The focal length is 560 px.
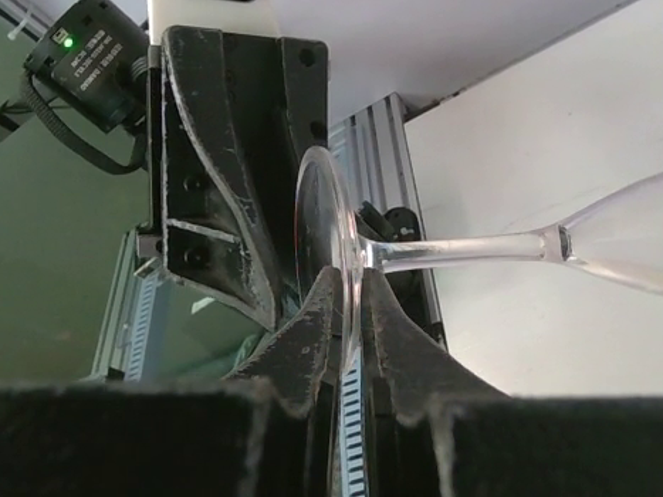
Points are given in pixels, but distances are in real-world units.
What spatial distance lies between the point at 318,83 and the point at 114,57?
0.126 metres

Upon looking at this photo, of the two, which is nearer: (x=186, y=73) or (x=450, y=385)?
(x=450, y=385)

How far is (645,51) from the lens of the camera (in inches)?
22.30

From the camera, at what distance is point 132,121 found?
0.985 ft

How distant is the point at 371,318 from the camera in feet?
0.347

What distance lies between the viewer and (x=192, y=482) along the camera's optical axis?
0.032 metres

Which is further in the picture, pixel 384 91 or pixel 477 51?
pixel 384 91

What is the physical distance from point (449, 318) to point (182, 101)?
415 millimetres

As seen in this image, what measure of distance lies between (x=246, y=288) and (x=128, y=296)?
803 mm

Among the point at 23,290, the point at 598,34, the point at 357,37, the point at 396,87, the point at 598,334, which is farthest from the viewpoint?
the point at 23,290

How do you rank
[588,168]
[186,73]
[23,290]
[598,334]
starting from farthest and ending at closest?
1. [23,290]
2. [588,168]
3. [598,334]
4. [186,73]

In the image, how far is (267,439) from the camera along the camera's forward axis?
1.32 inches

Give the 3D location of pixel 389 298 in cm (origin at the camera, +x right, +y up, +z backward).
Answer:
(1.2, -1.1, -11.8)

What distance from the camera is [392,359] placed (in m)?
0.087

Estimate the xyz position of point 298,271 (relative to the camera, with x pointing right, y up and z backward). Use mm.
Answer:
(-11, -8, -196)

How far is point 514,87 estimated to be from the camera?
0.655 m

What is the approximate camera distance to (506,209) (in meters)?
0.581

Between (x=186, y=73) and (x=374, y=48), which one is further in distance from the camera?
(x=374, y=48)

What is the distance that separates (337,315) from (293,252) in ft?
0.318

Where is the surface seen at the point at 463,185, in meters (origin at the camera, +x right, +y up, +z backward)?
(0.153, 0.073, -0.632)

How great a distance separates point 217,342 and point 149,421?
0.756 metres

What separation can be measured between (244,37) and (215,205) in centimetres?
6.8

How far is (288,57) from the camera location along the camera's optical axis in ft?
0.735
